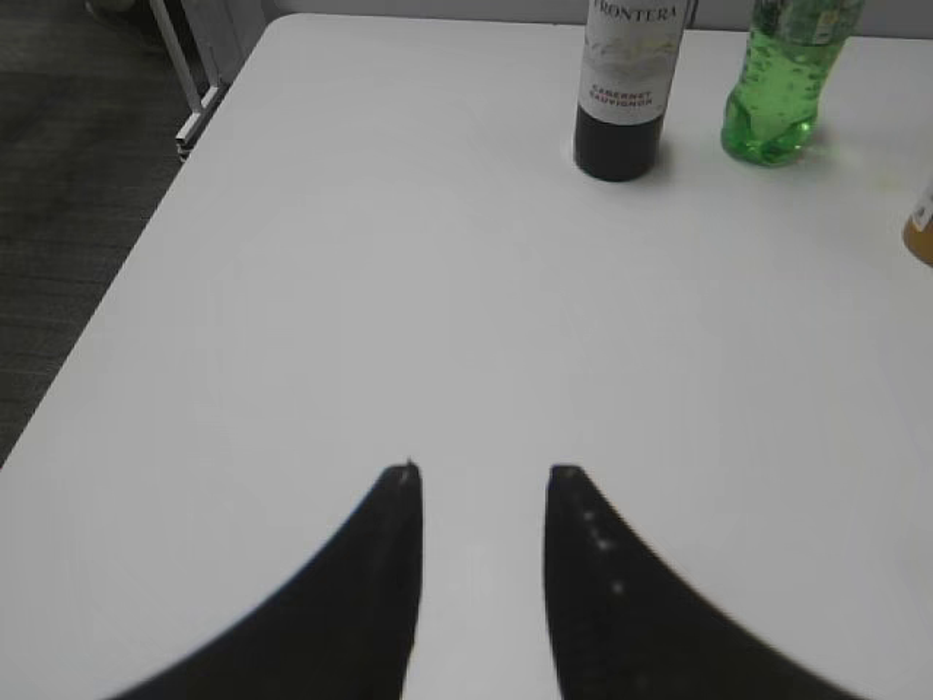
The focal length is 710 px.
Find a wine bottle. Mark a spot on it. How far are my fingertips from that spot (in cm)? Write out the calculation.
Where the fingertips would meet: at (483, 522), depth ≈ 12.0 cm
Wine bottle: at (633, 40), depth ≈ 42.6 cm
Ahead = object depth − fingertip depth = 42.6 − 12.0 = 30.6 cm
Right of the fingertips ≈ 9.4 cm
Down from the fingertips ≈ -20.3 cm
Distance = √(ahead² + right² + down²) = √(30.6² + 9.4² + (-20.3)²) = 37.9 cm
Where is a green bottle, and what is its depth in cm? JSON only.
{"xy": [798, 37], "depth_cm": 45.5}
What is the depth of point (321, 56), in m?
0.662
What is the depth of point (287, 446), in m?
0.393
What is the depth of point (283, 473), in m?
0.383
